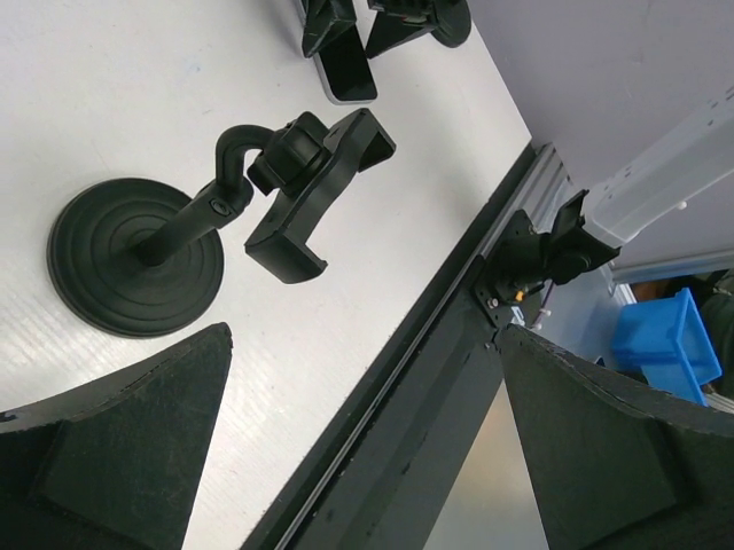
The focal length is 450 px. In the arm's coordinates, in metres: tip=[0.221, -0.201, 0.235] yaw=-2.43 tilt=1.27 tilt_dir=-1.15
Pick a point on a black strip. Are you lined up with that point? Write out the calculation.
Black strip: pixel (283, 510)
Going straight down, the gripper lands at: (151, 370)
Error right in the image: about 0.113 m
Error up in the image: about -0.104 m
Image right, in the arm's axes = (cos(yaw), sin(yaw)) = (cos(-2.43), sin(-2.43)) = (-0.757, -0.653)
Image up, in the arm's axes = (-sin(yaw), cos(yaw)) = (0.653, -0.757)
Move = error right * image right + error up * image up = 0.113 * (-0.757, -0.653) + (-0.104) * (0.653, -0.757) = (-0.153, 0.005) m
Goal = tip + move = (0.221, -0.201) + (-0.153, 0.005) = (0.068, -0.196) m
Distance to move = sqrt((-0.153)^2 + 0.005^2) = 0.153 m
Lined up (within 0.02 m)? 0.153 >= 0.02, so no
